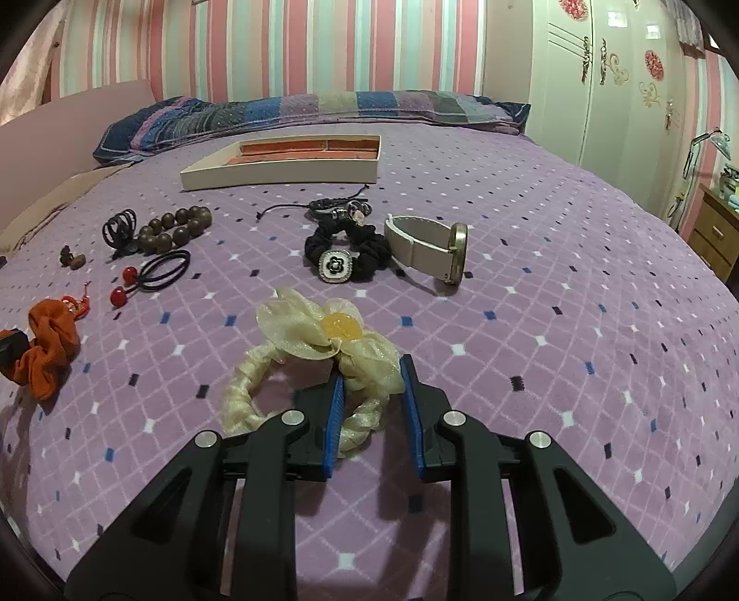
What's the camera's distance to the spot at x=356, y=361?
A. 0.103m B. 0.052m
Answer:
A. 0.103m
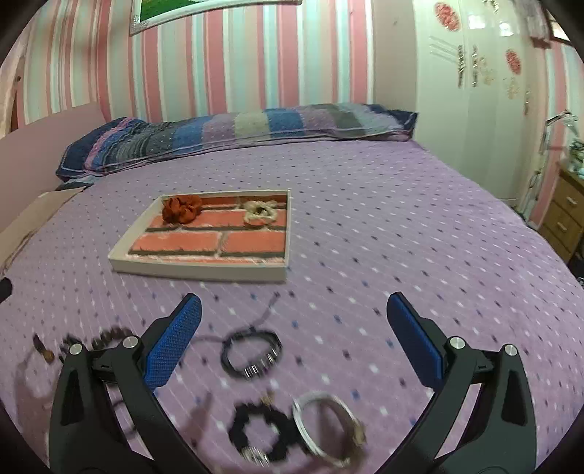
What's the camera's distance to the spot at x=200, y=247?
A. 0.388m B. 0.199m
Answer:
A. 0.388m
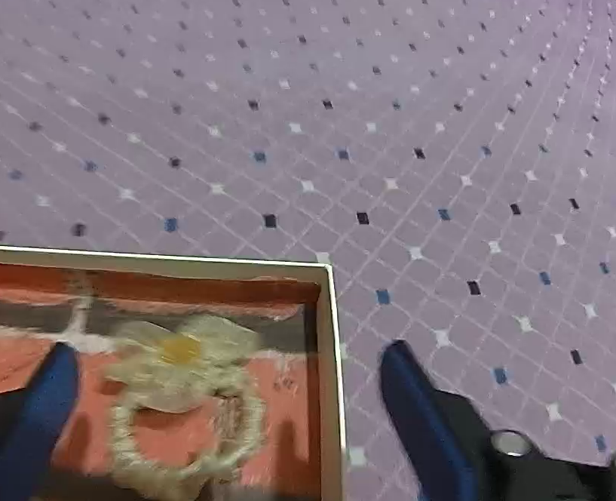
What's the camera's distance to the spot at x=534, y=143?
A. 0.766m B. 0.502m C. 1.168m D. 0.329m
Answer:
D. 0.329m
